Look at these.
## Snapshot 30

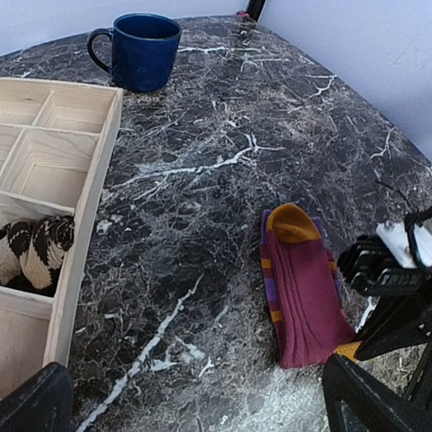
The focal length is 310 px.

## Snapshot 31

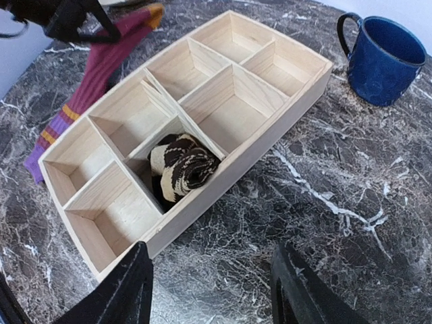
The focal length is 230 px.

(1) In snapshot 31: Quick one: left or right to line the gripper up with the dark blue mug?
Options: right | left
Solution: right
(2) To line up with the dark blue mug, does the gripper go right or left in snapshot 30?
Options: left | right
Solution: left
